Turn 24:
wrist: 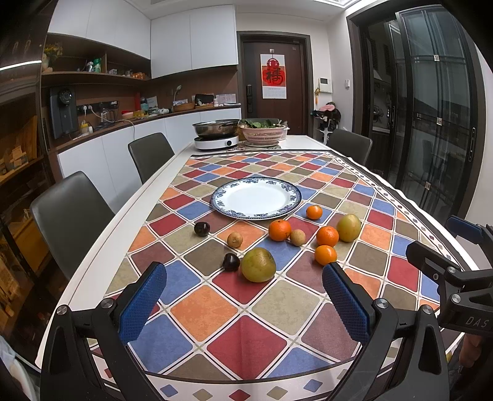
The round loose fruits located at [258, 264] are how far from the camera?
That's 235 mm.
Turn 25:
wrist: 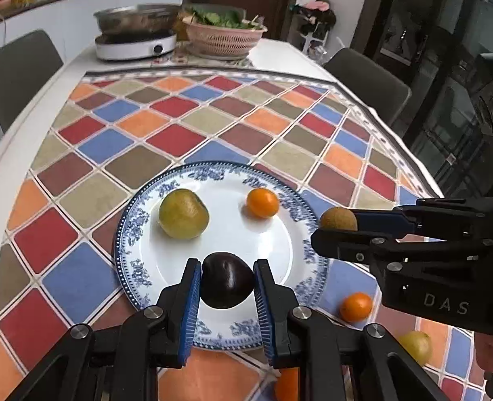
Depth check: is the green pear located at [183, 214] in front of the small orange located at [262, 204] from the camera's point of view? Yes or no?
Yes.
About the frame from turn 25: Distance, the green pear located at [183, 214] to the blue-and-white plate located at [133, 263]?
I get 67 mm.
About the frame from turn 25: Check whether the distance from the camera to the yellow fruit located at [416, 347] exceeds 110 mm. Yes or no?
Yes.
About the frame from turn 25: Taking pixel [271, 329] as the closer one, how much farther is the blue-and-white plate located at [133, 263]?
132 mm, approximately.
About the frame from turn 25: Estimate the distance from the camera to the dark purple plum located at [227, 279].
Looks like 103 mm.
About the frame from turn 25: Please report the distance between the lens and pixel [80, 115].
Somewhere near 355 mm.
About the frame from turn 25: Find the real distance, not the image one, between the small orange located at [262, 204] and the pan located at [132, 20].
~586 mm
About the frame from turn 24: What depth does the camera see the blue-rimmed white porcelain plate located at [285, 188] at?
Somewhere near 493 mm.
